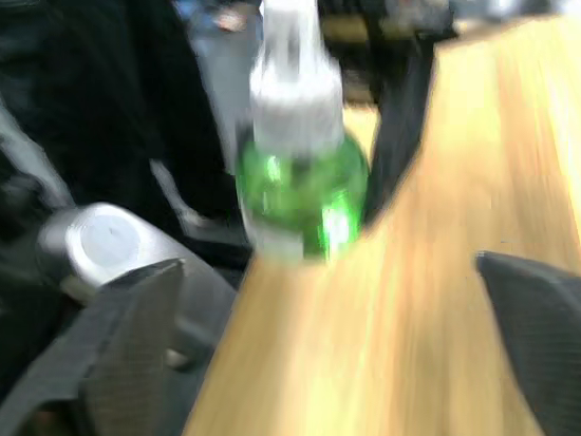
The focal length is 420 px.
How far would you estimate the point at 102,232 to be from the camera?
37.1 centimetres

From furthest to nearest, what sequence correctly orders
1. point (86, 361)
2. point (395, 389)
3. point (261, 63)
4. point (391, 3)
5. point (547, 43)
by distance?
point (547, 43) > point (395, 389) > point (391, 3) > point (261, 63) > point (86, 361)

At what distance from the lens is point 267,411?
239 mm

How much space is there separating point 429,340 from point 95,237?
0.287 metres

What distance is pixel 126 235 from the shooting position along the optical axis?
388 mm

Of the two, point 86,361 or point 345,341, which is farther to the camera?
point 345,341

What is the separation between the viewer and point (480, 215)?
30.7 centimetres

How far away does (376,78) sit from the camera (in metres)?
0.170

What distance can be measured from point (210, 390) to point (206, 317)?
17.5cm

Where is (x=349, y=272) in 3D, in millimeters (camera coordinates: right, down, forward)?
(42, 40, 293)

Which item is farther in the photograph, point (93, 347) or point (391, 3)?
point (391, 3)

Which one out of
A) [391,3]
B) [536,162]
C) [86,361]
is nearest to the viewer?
[86,361]

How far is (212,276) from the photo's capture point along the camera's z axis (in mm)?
447

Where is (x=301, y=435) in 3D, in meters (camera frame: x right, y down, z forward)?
(0.006, 0.121, 0.226)

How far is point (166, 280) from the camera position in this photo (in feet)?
0.311

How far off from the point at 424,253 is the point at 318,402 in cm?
12.7

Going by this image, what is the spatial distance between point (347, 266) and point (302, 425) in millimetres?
112

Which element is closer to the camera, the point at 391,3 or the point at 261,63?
the point at 261,63

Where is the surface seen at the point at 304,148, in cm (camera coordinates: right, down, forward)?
(0.4, -2.0, 12.1)

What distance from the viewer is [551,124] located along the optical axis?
1.207ft

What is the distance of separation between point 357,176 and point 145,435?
95mm

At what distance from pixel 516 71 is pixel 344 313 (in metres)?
0.352

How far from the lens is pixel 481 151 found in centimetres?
35.8
